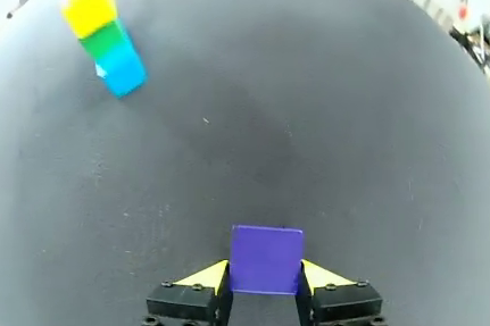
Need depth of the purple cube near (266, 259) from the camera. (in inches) roughly 3.7 in
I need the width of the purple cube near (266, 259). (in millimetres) roughly 30 mm
